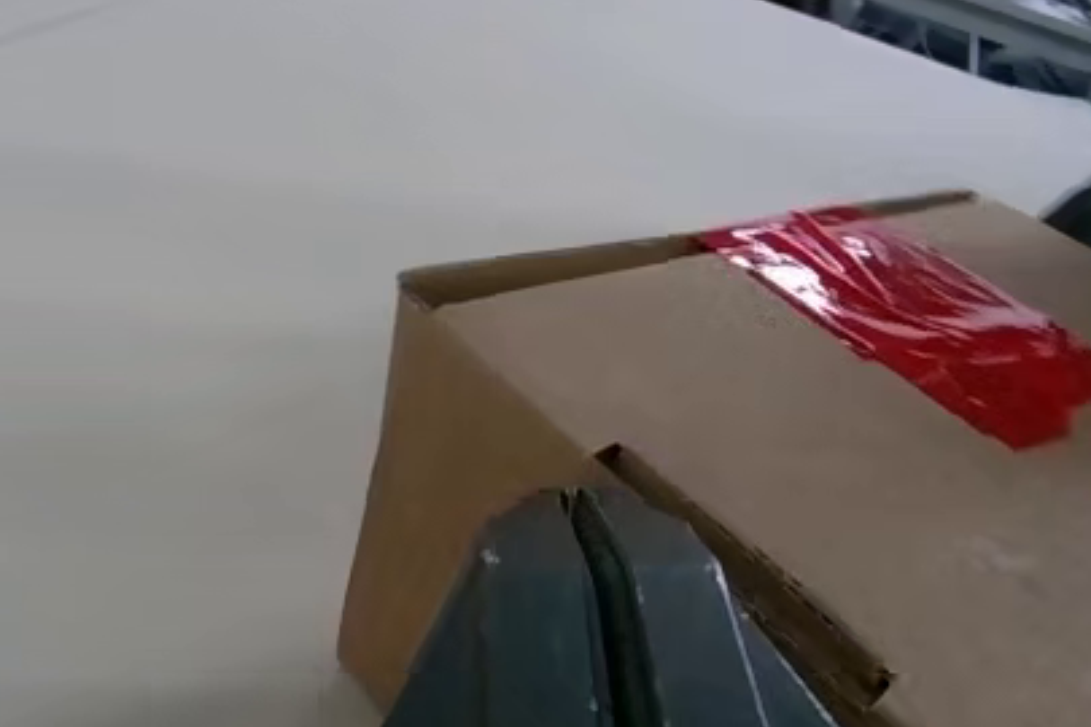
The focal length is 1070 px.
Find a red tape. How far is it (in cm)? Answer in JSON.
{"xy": [901, 302], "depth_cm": 15.7}
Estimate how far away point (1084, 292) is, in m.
0.178
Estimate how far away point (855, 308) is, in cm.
15.2
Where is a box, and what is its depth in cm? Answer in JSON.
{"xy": [1073, 639], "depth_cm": 10.1}
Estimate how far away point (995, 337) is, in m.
0.156
